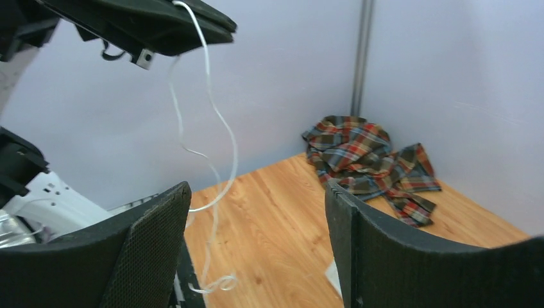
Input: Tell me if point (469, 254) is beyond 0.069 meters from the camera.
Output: No
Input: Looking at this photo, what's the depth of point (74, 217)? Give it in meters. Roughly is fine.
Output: 0.42 meters
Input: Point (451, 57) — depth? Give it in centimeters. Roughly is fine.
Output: 65 centimeters
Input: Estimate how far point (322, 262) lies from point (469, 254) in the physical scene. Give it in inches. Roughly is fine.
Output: 24 inches
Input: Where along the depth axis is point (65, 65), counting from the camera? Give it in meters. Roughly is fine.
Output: 0.57 meters
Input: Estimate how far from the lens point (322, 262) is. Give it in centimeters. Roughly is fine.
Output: 61 centimeters
